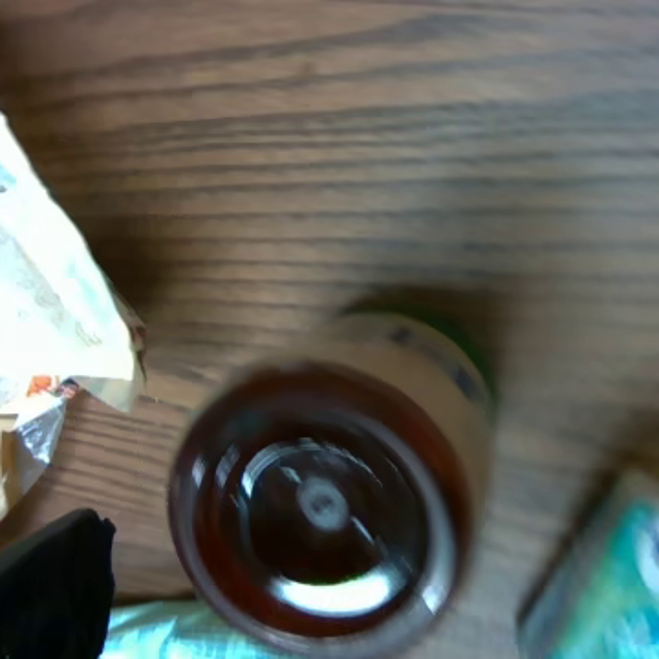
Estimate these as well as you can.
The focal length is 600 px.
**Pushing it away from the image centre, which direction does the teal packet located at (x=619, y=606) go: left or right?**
right

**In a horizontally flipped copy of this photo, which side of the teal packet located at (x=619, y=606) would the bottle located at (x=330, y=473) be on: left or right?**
right

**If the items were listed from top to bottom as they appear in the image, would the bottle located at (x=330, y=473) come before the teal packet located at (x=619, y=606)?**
yes

